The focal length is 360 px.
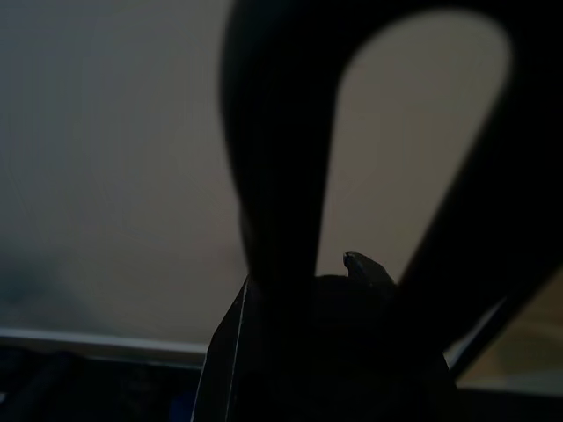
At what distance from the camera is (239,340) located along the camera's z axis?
0.071 m

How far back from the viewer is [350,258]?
0.117 meters

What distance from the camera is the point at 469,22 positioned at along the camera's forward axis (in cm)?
26.9

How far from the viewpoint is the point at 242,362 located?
2.68 inches

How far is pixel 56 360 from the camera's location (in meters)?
0.794

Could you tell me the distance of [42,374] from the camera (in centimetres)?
77.5

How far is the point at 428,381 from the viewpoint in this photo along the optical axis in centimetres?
6.9

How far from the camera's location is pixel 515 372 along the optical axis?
0.830 meters
